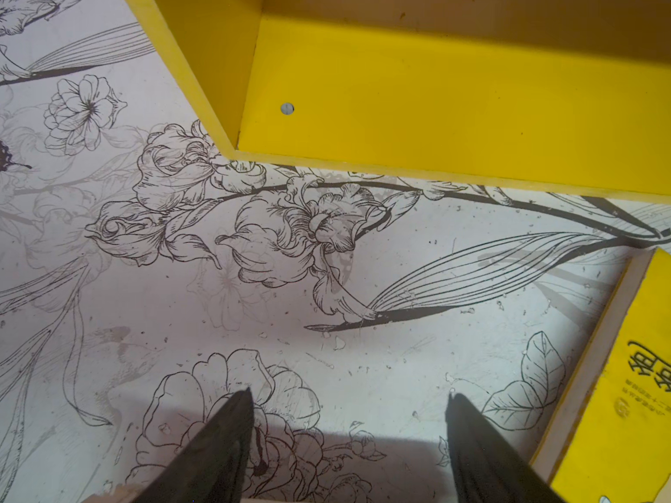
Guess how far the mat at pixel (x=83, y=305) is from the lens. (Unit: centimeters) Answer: Somewhere near 19.2 centimeters.
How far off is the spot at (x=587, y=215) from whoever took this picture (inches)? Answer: Its depth is about 8.2 inches.
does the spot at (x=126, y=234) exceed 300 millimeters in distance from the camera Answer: no
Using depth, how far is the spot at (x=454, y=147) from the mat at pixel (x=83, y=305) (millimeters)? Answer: Around 266 millimeters, point to point.
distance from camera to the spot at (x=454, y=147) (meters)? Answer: 0.208 meters.
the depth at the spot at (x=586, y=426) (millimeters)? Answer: 151 millimeters or so.
